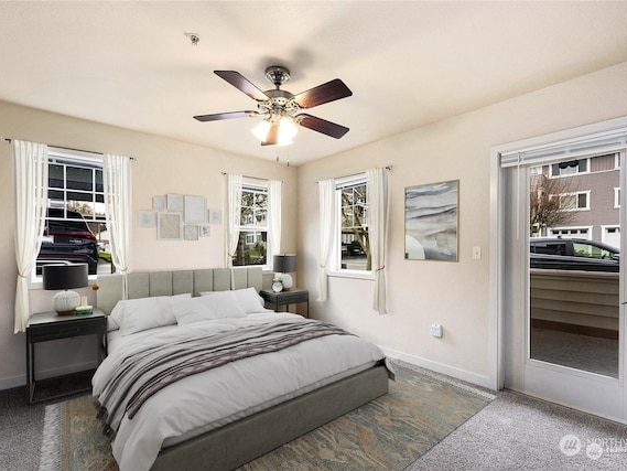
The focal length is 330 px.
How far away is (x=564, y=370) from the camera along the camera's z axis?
2876 millimetres

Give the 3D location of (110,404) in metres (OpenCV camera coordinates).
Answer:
(-1.40, 1.16, 2.30)

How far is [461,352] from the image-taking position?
3.46m

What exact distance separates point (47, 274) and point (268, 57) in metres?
2.76

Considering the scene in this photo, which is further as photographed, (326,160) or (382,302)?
(326,160)

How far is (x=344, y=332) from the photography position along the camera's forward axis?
3.17m

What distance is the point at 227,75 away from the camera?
80.4 inches

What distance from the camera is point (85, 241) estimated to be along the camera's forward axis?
3.75 meters

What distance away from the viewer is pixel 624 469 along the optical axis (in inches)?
82.3

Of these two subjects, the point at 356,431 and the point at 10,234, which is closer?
the point at 356,431

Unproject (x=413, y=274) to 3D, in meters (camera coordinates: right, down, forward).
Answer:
(1.19, 0.46, 3.92)

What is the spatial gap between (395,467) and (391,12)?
280 centimetres

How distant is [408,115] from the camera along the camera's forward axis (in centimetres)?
347

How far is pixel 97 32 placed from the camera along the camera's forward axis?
213 centimetres

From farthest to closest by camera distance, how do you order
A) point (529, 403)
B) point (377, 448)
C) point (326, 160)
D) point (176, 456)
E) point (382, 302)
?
1. point (326, 160)
2. point (382, 302)
3. point (529, 403)
4. point (377, 448)
5. point (176, 456)

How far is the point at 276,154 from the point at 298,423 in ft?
12.0

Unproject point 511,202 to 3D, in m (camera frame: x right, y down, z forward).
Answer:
(1.93, -0.32, 3.22)

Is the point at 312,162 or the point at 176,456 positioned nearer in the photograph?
the point at 176,456

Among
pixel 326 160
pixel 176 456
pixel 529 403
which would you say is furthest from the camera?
pixel 326 160

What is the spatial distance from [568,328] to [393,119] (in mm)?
2573

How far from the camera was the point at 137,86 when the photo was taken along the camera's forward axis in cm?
284

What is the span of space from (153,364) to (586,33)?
12.0 feet

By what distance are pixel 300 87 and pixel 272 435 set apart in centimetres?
269
